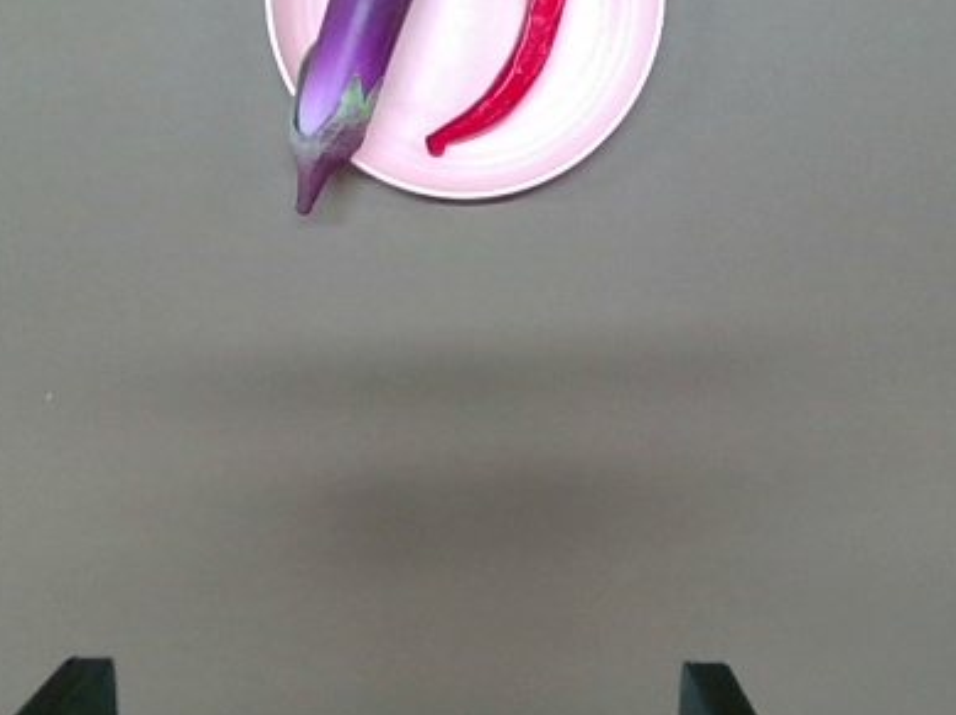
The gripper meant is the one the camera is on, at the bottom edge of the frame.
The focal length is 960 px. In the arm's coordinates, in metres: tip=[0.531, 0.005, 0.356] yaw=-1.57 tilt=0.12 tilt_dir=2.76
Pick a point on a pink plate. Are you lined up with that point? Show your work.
Pink plate: at (460, 18)
Spot straight below the gripper: (473, 303)
Offset right in the image ≈ -0.003 m
Offset up in the image ≈ 0.148 m
Image right, in the arm's axes = (cos(yaw), sin(yaw)) = (cos(-1.57), sin(-1.57)) = (0.001, -1.000)
Image up, in the arm's axes = (-sin(yaw), cos(yaw)) = (1.000, 0.001)
Move = offset right × image right + offset up × image up = -0.003 × (0.001, -1.000) + 0.148 × (1.000, 0.001) = (0.148, 0.003) m
New position = tip + move = (0.531, 0.005) + (0.148, 0.003) = (0.679, 0.008) m
Distance to move = √(0.148² + 0.003²) = 0.148 m
Lined up (within 0.02 m)? 0.148 ≥ 0.02, so no
